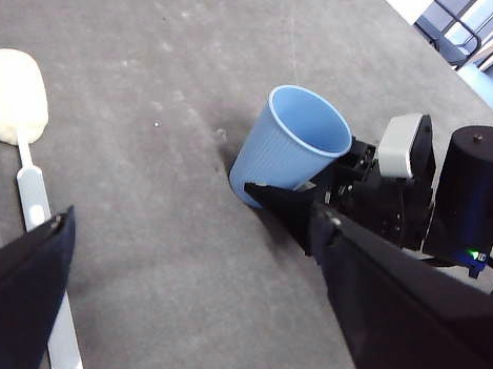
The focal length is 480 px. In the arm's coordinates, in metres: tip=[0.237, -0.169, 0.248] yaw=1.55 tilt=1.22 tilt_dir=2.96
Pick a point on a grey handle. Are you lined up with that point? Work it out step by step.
Grey handle: at (64, 351)
Where the gripper would land if it went straight down: below the image
Error right in the image ≈ 0.004 m
Error up in the image ≈ 0.053 m
Image right, in the arm's axes = (cos(yaw), sin(yaw)) = (cos(1.55), sin(1.55)) = (0.021, 1.000)
Image up, in the arm's axes = (-sin(yaw), cos(yaw)) = (-1.000, 0.021)
Move = error right × image right + error up × image up = 0.004 × (0.021, 1.000) + 0.053 × (-1.000, 0.021) = (-0.053, 0.005) m
Target = tip + move = (0.237, -0.169) + (-0.053, 0.005) = (0.184, -0.164) m
Length of the move = √((-0.053)² + 0.005²) = 0.053 m
Lined up (within 0.02 m)? 0.053 ≥ 0.02, so no
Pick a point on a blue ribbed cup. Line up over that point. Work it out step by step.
Blue ribbed cup: at (269, 158)
Where the gripper would land if it went straight down: below the image
Error right in the image ≈ 0.135 m
Error up in the image ≈ 0.208 m
Image right, in the arm's axes = (cos(yaw), sin(yaw)) = (cos(1.55), sin(1.55)) = (0.021, 1.000)
Image up, in the arm's axes = (-sin(yaw), cos(yaw)) = (-1.000, 0.021)
Move = error right × image right + error up × image up = 0.135 × (0.021, 1.000) + 0.208 × (-1.000, 0.021) = (-0.205, 0.139) m
Target = tip + move = (0.237, -0.169) + (-0.205, 0.139) = (0.032, -0.030) m
Length of the move = √((-0.205)² + 0.139²) = 0.248 m
Lined up to begin with (within 0.02 m)? 0.248 ≥ 0.02, so no
